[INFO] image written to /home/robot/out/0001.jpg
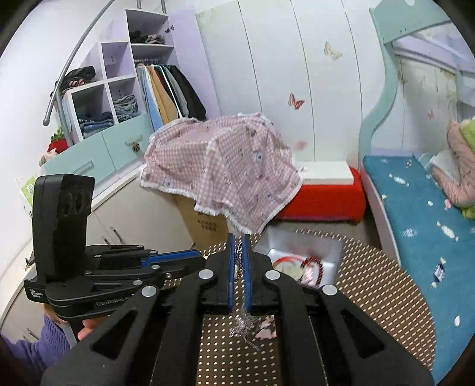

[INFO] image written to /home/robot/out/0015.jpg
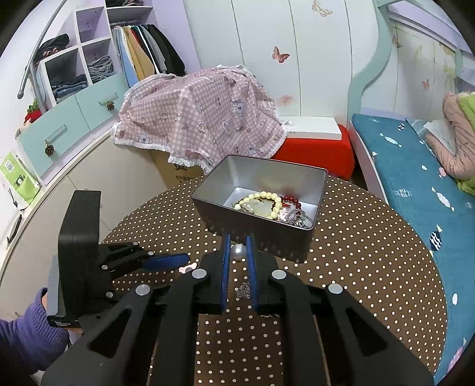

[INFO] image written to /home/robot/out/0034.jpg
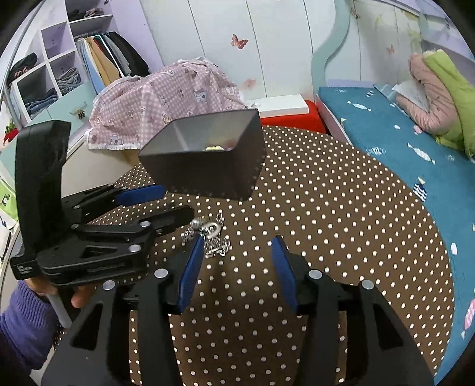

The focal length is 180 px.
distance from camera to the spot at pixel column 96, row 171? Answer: 77.5 centimetres
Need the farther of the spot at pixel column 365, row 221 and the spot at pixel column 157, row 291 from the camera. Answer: the spot at pixel column 365, row 221
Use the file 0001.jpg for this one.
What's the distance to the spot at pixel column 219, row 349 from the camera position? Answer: 20.1 centimetres
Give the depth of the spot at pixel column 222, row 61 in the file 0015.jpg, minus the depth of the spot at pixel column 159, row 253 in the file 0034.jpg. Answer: 94.8 centimetres
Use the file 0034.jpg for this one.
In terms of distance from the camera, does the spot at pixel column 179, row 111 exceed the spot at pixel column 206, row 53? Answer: no
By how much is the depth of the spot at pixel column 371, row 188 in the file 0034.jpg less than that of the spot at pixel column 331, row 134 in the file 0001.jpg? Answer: 106.7 centimetres
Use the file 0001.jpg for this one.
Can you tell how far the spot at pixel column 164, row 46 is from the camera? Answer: 102.6 centimetres
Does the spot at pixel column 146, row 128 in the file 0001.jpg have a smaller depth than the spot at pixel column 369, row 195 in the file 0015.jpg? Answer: no
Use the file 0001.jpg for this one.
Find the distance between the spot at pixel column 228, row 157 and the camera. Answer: 86.5 centimetres
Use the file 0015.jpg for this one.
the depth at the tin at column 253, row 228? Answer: 18.9 centimetres
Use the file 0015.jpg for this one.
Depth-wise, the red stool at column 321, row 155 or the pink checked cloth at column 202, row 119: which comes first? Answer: the pink checked cloth
